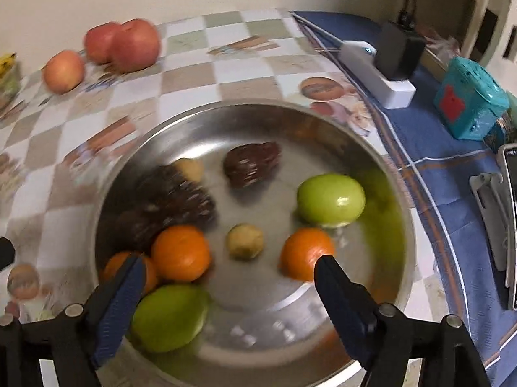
- Depth to the metal bowl at x=267, y=347, please. A rough figure will do.
- Its depth is about 0.15 metres.
- Is the small tan fruit at x=244, y=241 small enough across to fit a 0.06 metres opening?
- Yes.
